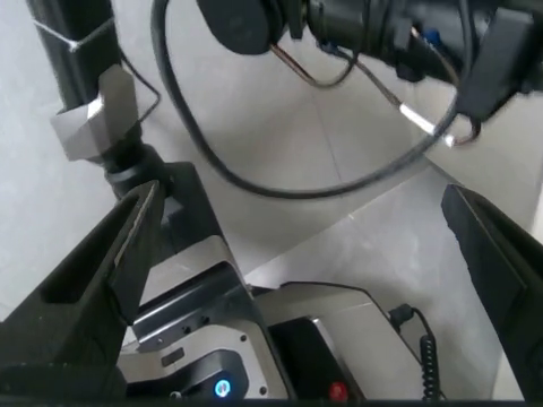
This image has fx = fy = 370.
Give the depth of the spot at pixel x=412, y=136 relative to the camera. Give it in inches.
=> about 36.4 inches
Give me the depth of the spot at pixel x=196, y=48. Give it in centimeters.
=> about 64.2 centimeters
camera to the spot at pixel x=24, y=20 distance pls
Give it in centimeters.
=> about 52.2 centimeters
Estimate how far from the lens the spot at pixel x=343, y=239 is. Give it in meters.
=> about 0.972 meters
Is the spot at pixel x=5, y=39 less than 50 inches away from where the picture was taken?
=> yep
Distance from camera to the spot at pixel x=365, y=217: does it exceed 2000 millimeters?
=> nope
